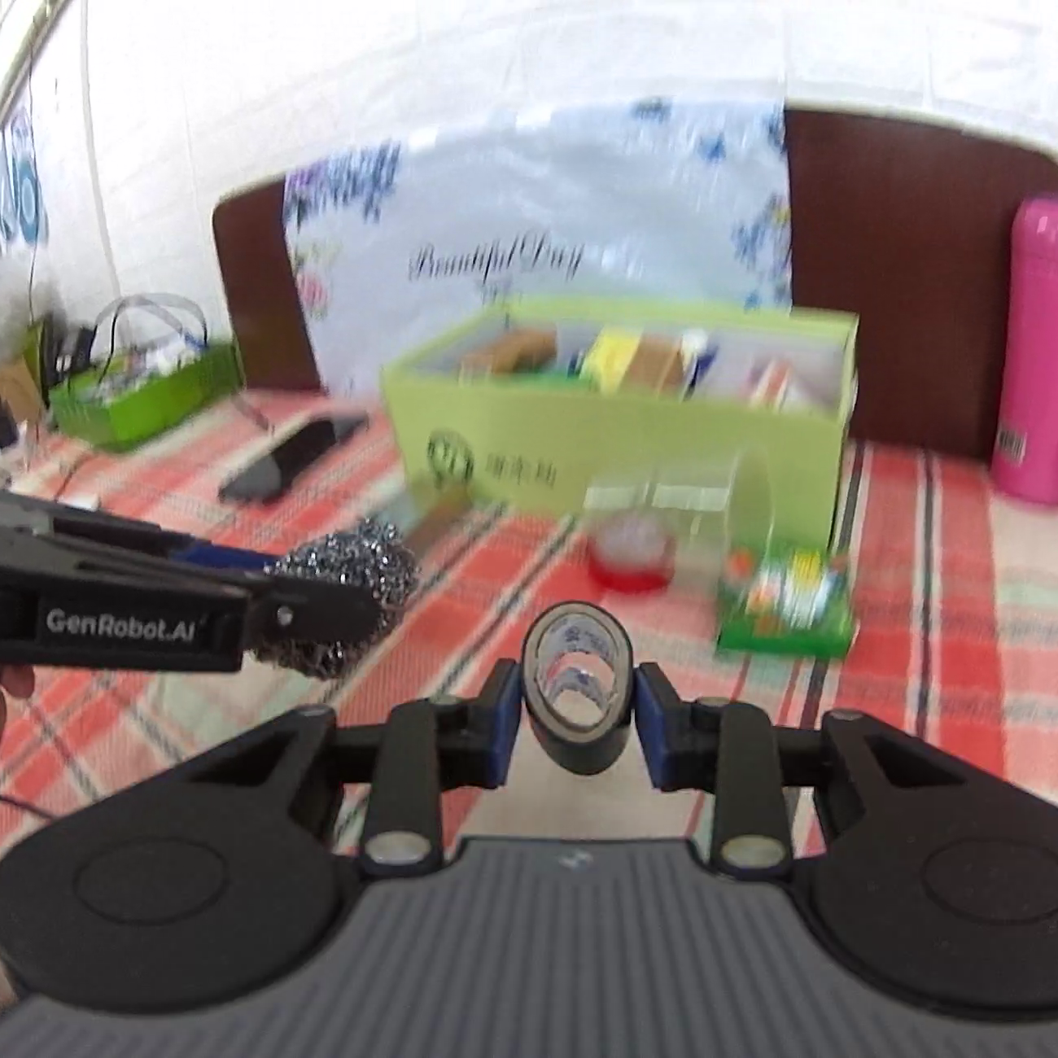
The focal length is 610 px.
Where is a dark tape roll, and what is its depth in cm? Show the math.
Location: (566, 630)
Edge pixels: (577, 602), (577, 773)
Size in the image = 773 - 602 = 171 px
True size ~ 4.1 cm
Depth = focal length * true size / size in the image = 610 * 4.1 / 171 = 14.6 cm
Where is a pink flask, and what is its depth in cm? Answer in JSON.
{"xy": [1054, 237], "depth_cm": 23.9}
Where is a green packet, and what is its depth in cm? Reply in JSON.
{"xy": [783, 601], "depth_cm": 26.4}
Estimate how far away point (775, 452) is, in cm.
27.3
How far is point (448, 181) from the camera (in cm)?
43.2
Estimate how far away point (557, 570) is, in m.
0.324
